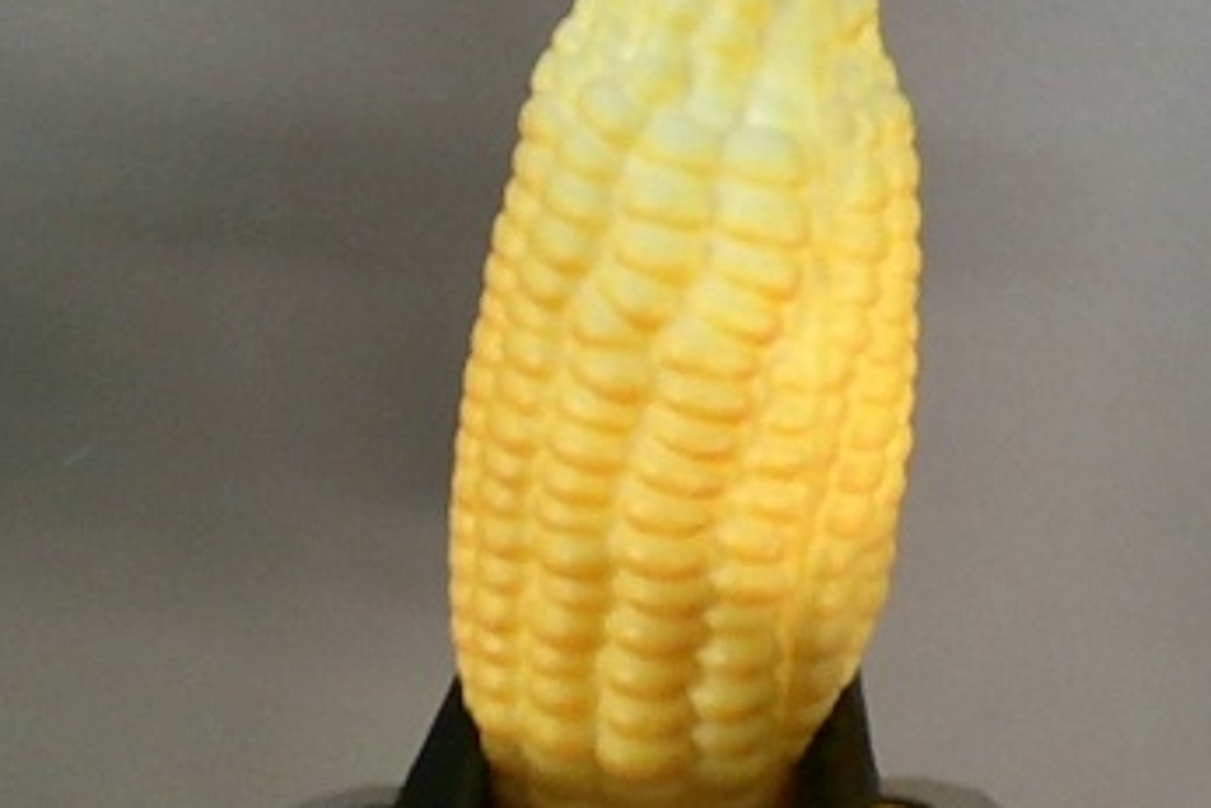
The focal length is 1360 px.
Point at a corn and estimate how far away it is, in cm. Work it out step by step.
Location: (684, 438)
Edge pixels: (471, 358), (907, 394)
Size in the image = √((907 - 471)² + (394 - 358)²) = 437 px
Real size ≈ 4.0 cm
Distance = focal length × real size / size in the image = 1360 × 4.0 / 437 = 12.4 cm
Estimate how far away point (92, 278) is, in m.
0.31
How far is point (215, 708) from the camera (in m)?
0.37
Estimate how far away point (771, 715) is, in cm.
12.6
